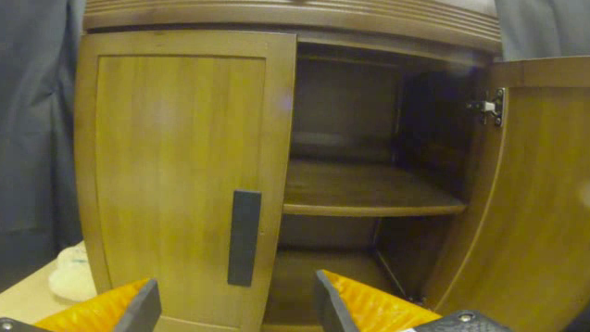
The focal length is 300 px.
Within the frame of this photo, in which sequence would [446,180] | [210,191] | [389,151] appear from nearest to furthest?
1. [210,191]
2. [446,180]
3. [389,151]

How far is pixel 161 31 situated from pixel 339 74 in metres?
0.472

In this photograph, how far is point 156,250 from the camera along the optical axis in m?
0.398

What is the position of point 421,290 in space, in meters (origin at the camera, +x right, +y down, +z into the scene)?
(0.282, 0.300, 0.536)

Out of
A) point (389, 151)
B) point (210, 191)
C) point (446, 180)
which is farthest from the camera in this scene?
point (389, 151)

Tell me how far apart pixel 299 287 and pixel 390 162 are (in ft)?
1.344

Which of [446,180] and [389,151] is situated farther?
[389,151]

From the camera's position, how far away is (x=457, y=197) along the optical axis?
0.480 metres

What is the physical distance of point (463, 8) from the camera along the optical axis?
33.3 centimetres

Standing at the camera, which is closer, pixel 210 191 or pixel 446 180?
pixel 210 191

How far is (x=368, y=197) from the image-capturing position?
18.86 inches

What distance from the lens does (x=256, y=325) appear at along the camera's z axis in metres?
0.460

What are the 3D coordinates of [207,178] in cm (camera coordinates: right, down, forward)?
(-11.2, 2.0, 37.1)

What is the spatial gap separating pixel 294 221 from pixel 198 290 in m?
0.414

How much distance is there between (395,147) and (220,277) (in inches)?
22.03

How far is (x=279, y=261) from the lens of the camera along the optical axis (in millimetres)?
743

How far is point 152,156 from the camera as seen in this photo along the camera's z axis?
357 millimetres

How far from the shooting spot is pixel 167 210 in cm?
38.0

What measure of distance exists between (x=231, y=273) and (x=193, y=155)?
20.7 centimetres

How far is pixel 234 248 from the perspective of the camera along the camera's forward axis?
39.4cm

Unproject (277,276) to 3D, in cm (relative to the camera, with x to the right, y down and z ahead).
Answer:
(-2.9, 30.7, 67.8)

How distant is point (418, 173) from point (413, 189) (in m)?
0.128
